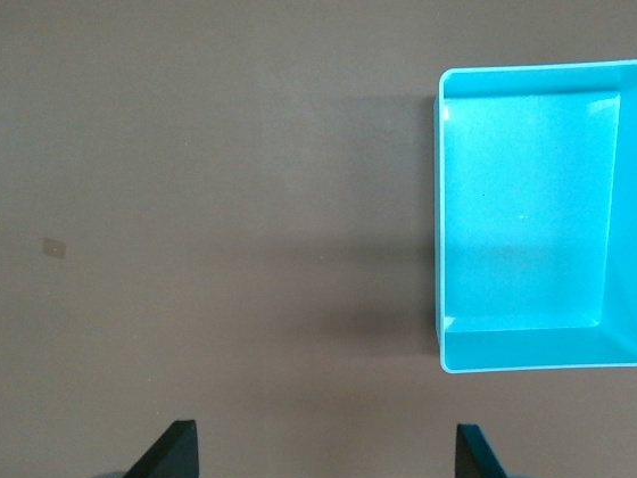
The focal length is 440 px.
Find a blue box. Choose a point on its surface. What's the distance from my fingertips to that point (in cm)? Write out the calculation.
Where the fingertips would meet: at (331, 435), depth ≈ 16.4 cm
Blue box: at (557, 156), depth ≈ 54.0 cm
Forward = object depth - fingertip depth = 54.0 - 16.4 = 37.6 cm
Right of the fingertips ≈ 25.5 cm
Down from the fingertips ≈ -20.6 cm
Straight-line distance = √(forward² + right² + down²) = √(37.6² + 25.5² + (-20.6)²) = 49.9 cm
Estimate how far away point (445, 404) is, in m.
0.62
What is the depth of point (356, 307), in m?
0.59
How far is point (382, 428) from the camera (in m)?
0.63
